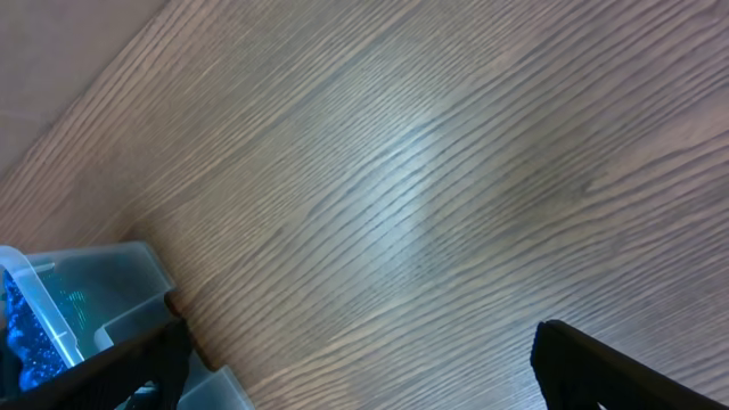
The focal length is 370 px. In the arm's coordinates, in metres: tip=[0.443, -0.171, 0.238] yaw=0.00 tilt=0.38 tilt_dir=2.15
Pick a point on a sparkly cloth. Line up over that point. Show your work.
Sparkly cloth: at (29, 342)
Going straight down, the gripper lands at: (421, 212)
Gap right in the image ≈ -0.311 m
Gap up in the image ≈ -0.105 m
Image right, in the arm's axes = (cos(yaw), sin(yaw)) = (cos(0.00), sin(0.00)) = (1.000, 0.000)
Image up, in the arm's axes = (-sin(yaw), cos(yaw)) = (0.000, 1.000)
Move = gap right * image right + gap up * image up = -0.311 * (1.000, 0.000) + (-0.105) * (0.000, 1.000) = (-0.311, -0.105) m
Target = tip + move = (0.443, -0.171) + (-0.311, -0.105) = (0.132, -0.276) m
Length of the move = sqrt((-0.311)^2 + (-0.105)^2) = 0.328 m
Lined up before the move (within 0.02 m)? 0.328 >= 0.02, so no
